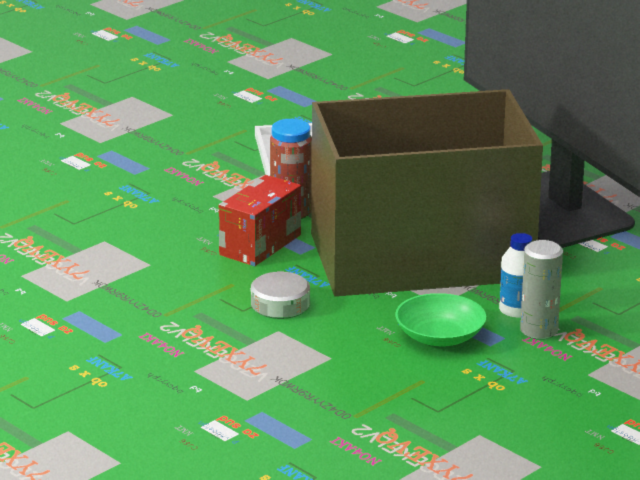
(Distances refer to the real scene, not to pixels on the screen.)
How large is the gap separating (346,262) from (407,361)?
0.211 meters

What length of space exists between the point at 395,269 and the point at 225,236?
270mm

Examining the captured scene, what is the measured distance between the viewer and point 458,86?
159.14 inches

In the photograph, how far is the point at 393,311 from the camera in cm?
333.0

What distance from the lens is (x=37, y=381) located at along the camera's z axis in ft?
10.338

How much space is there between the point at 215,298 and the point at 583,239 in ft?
1.897

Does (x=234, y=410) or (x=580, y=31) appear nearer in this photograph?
(x=234, y=410)

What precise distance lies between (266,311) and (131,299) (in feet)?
0.668

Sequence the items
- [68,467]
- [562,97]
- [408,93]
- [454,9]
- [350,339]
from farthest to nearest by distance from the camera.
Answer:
1. [454,9]
2. [408,93]
3. [562,97]
4. [350,339]
5. [68,467]

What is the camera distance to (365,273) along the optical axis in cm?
335.9

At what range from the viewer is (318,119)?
339.3cm

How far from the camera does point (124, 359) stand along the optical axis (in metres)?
3.205

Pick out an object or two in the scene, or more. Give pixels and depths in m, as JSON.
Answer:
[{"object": "jar", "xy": [293, 157], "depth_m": 3.526}, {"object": "can", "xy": [541, 289], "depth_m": 3.220}]

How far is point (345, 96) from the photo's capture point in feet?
13.126

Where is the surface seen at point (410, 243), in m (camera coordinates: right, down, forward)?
(0.130, 0.005, 3.349)

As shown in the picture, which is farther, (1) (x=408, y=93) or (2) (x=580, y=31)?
(1) (x=408, y=93)

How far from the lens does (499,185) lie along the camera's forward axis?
3331 mm

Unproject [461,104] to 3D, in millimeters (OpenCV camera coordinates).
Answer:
(212, -203, 3478)
